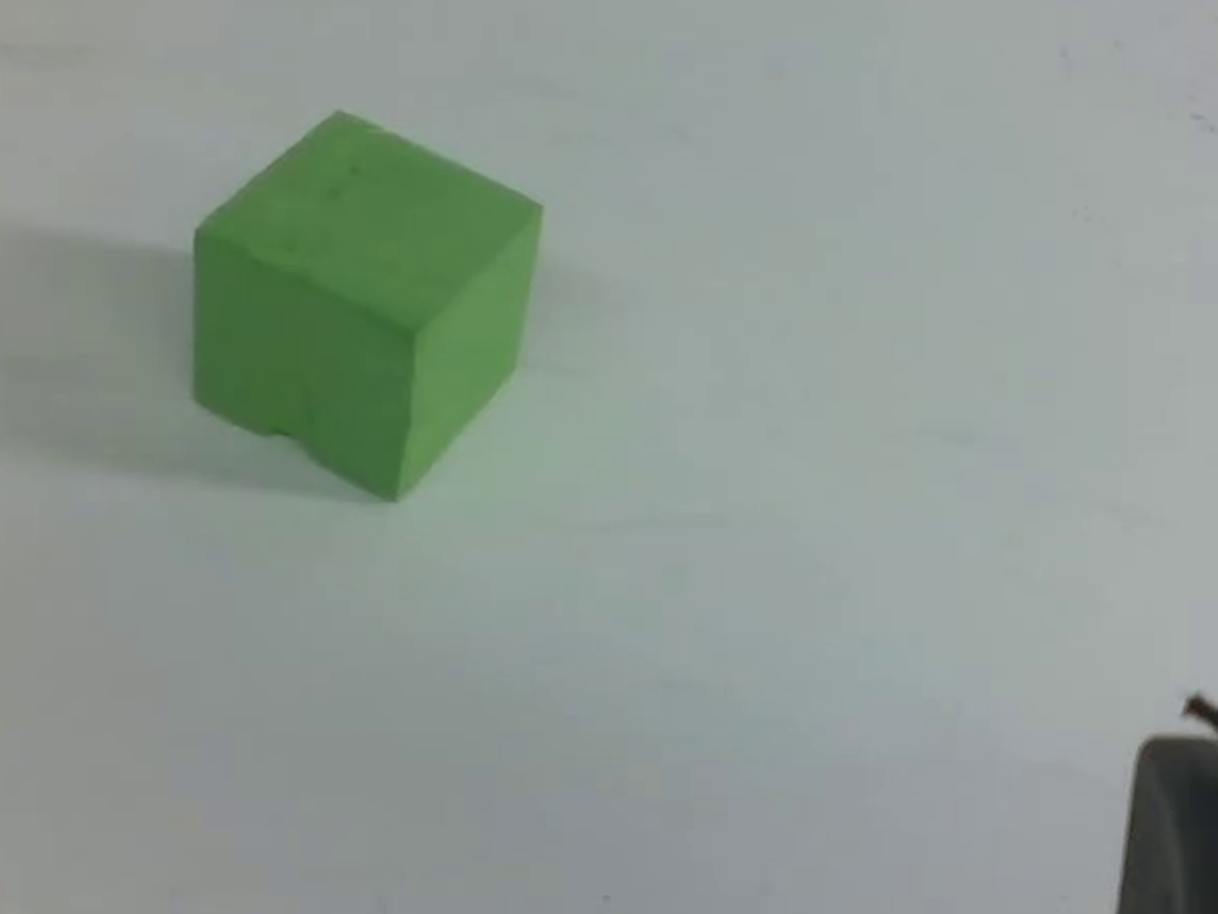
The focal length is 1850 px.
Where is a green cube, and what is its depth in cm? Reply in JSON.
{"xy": [366, 302], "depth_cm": 24.5}
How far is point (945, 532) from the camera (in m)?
0.29
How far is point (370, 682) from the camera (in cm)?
24.7
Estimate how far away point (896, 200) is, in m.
0.34
